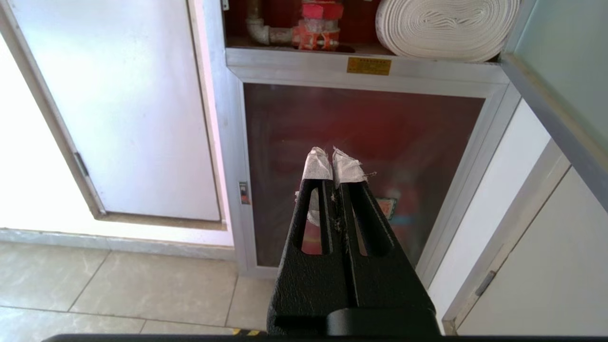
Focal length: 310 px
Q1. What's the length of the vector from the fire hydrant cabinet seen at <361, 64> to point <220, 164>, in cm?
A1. 63 centimetres

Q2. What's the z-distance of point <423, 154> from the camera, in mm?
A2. Depth: 805 millimetres.

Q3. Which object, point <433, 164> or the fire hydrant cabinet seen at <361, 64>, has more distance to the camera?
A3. Point <433, 164> is farther.

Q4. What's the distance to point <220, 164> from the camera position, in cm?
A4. Roughly 110 centimetres from the viewpoint.

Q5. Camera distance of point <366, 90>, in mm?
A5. It's 708 millimetres away.

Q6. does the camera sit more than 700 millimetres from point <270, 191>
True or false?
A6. true

